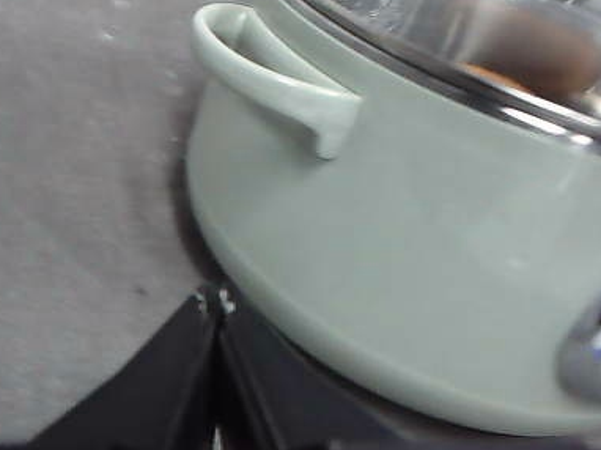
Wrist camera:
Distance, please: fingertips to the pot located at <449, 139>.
0.115 m.
